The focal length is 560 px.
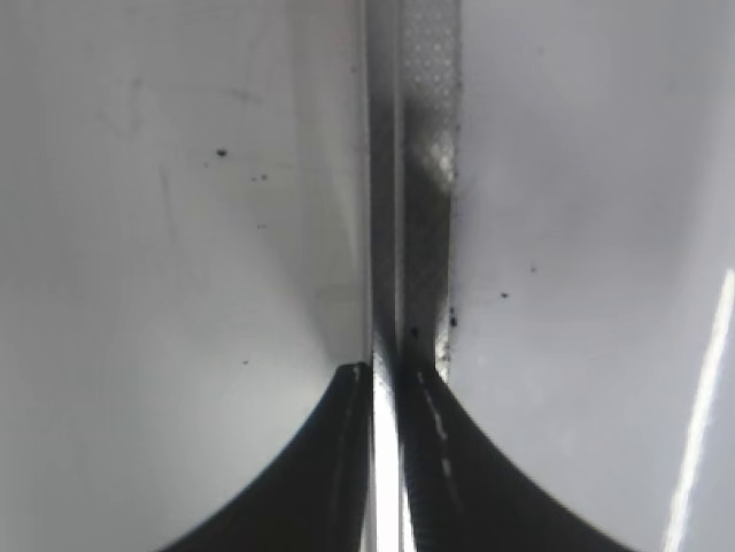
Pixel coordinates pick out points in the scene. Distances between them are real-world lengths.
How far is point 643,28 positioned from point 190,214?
92 millimetres

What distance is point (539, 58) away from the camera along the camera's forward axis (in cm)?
10.2

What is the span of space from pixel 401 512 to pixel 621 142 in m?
0.10

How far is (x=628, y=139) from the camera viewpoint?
0.11 metres

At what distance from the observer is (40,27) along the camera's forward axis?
101 mm

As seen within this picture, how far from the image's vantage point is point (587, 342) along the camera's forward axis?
12.4 cm

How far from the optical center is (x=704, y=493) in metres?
0.14

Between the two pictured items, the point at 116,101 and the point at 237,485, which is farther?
the point at 237,485

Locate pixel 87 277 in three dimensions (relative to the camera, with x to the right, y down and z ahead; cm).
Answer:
(-6.0, 0.4, 12.2)

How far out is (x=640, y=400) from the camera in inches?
5.10

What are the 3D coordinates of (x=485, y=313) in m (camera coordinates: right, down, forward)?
(0.025, 0.012, 0.121)

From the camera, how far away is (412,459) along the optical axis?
0.10 meters

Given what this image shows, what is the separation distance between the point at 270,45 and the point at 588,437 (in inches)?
4.34

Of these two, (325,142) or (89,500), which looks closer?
(325,142)

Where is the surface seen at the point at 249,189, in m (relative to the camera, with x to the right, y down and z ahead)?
(-0.024, -0.014, 0.115)

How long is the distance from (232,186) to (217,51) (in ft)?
0.08

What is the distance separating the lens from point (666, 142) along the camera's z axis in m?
0.11

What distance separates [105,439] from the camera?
0.14 metres

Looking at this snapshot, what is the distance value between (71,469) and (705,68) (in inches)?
6.44
